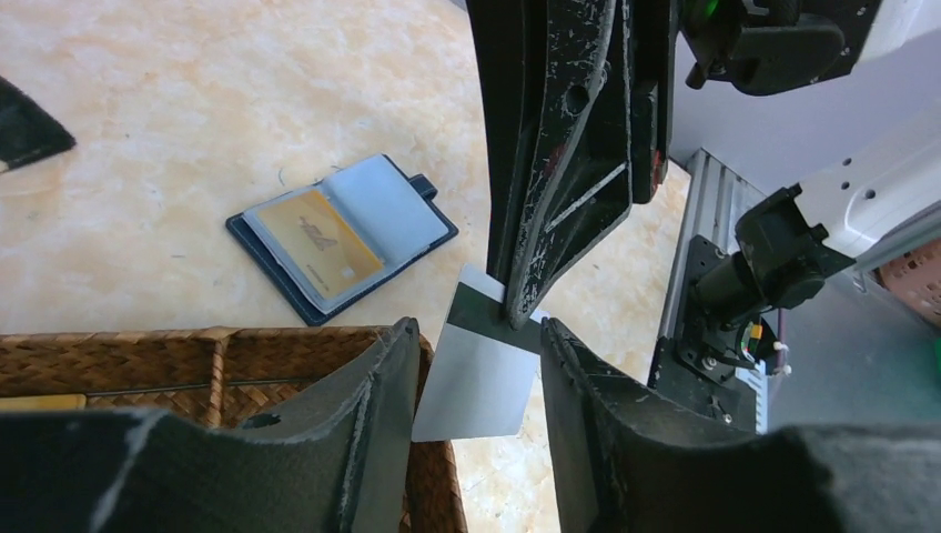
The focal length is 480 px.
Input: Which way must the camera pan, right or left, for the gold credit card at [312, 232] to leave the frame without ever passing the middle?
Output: right
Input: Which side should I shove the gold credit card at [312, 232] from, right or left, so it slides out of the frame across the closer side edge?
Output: right
